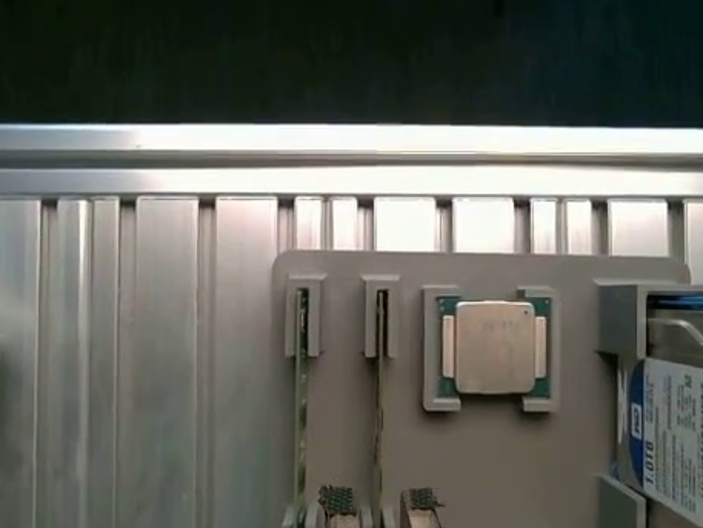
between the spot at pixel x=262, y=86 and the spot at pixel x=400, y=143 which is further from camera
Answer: spot at pixel x=262, y=86
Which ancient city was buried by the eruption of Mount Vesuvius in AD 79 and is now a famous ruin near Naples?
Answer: The city was Pompeii.
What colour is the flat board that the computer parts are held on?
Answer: Grey
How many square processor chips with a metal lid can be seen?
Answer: There is one processor chip.
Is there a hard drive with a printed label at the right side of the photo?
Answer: Yes, a hard drive with a printed label is partly in view on the right.
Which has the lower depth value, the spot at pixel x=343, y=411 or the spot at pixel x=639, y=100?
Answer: spot at pixel x=343, y=411
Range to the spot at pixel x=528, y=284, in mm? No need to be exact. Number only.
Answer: 299
